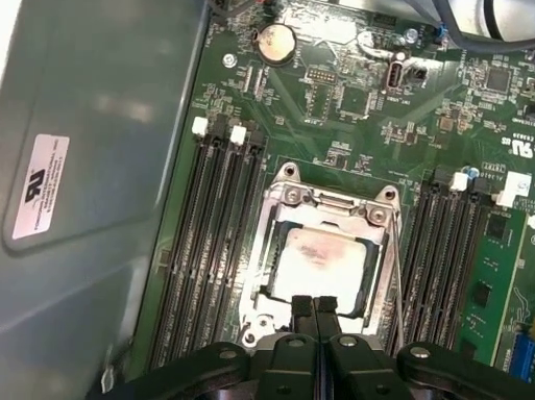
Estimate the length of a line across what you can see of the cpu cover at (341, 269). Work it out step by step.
Actual span ≈ 7.7 cm
Opposite edges: (251, 250), (391, 281)
Span in the image = √((391 - 251)² + (281 - 250)²) = 143 px
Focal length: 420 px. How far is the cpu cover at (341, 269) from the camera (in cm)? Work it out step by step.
Depth = focal length × actual span / span in the image = 420 × 7.7 / 143 = 22.6 cm
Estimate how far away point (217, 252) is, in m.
0.224
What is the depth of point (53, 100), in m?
0.115
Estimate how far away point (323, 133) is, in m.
0.227
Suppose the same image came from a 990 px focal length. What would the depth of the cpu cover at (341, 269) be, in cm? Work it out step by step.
Depth = focal length × actual span / span in the image = 990 × 7.7 / 143 = 53.3 cm
